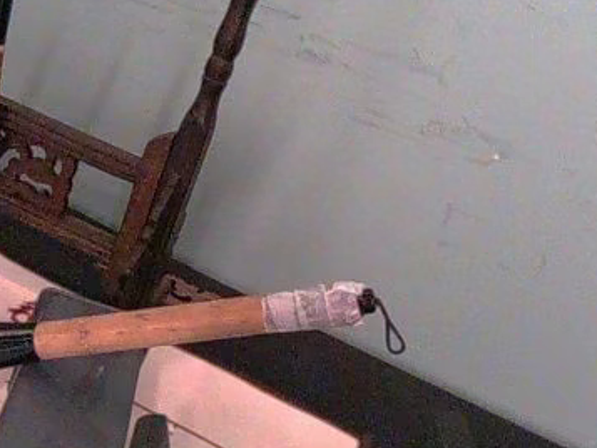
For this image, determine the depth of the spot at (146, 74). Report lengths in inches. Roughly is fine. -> 17
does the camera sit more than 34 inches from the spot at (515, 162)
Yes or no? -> No.
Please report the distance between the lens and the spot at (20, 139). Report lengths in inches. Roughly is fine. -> 13
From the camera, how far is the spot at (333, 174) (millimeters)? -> 416
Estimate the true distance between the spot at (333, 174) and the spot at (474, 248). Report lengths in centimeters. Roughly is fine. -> 10
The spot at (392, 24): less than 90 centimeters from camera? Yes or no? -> Yes.
